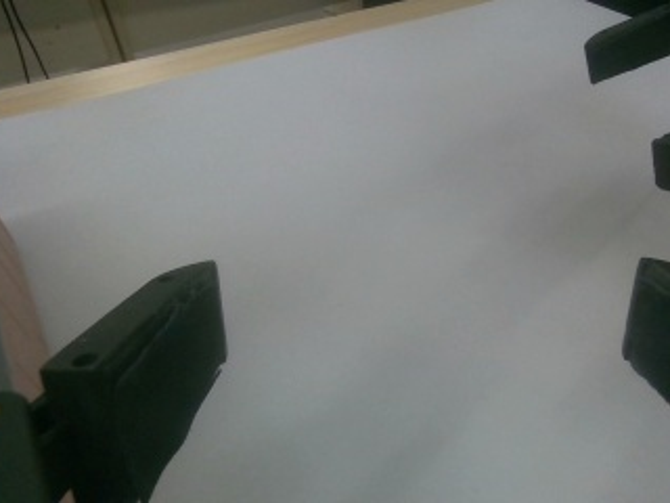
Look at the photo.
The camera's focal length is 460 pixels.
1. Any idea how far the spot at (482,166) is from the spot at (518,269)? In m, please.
It's about 0.095 meters.
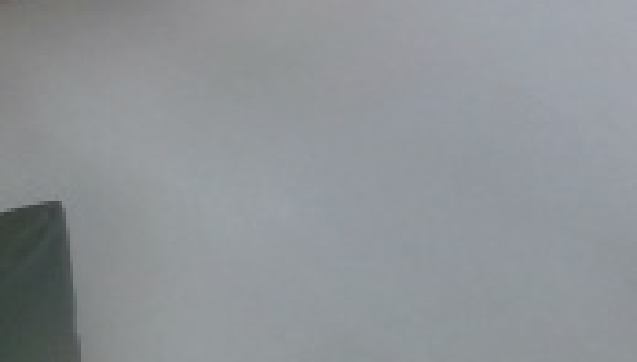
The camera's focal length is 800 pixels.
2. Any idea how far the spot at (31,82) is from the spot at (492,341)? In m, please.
It's about 0.173 meters.
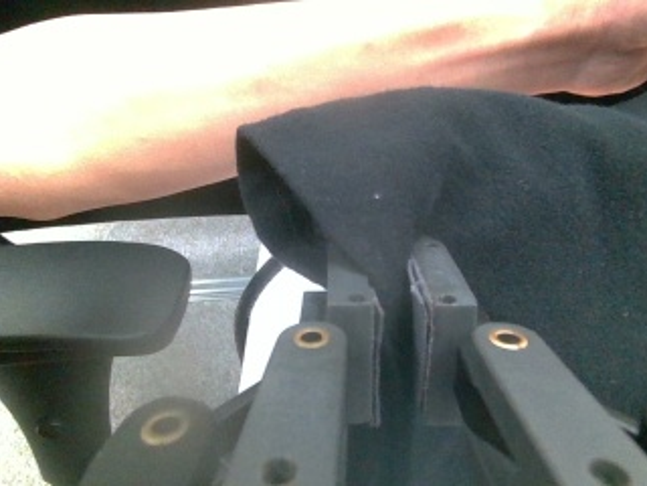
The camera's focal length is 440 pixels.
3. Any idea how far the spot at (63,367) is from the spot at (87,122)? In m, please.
It's about 0.182 meters.
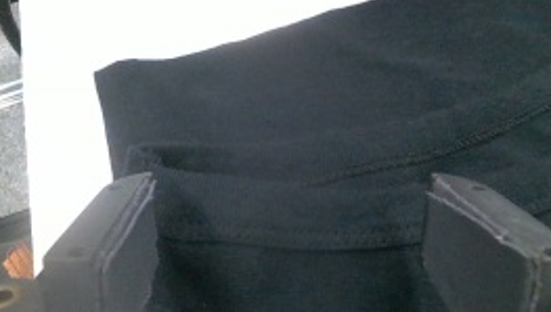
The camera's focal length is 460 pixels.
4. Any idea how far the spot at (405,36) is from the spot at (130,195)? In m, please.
It's about 0.137 meters.
